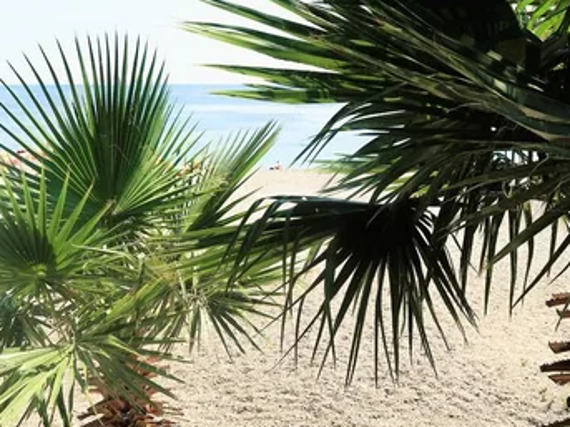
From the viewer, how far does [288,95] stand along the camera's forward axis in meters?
2.26

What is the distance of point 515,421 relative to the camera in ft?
14.4

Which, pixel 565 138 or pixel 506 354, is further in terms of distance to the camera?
pixel 506 354

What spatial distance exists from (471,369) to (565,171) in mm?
3874

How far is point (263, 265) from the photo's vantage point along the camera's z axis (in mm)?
2590

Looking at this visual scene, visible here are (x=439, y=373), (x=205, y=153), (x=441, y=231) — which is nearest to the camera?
(x=441, y=231)

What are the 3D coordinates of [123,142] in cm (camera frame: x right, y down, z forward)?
(-65, -29, 304)

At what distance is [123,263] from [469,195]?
1398mm

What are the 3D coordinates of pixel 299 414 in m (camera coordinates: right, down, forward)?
(0.09, 1.26, 4.60)

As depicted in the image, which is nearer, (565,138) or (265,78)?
(565,138)

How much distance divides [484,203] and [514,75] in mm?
894

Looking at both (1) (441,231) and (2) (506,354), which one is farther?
(2) (506,354)

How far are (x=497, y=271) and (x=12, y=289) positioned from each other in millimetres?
6485

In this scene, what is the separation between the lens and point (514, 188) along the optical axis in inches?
73.3

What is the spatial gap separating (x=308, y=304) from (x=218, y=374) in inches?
63.8

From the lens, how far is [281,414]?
15.2 feet

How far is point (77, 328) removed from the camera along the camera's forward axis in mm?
2602

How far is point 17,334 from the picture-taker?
2.76 meters

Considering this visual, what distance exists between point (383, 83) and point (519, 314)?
5.11 meters

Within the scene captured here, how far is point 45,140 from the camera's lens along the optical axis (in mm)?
2944

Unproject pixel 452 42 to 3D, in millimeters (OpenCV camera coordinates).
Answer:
(341, -347, 1536)

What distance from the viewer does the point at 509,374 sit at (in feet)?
16.9

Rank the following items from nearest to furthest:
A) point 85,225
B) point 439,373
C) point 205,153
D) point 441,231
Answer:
point 441,231, point 85,225, point 205,153, point 439,373
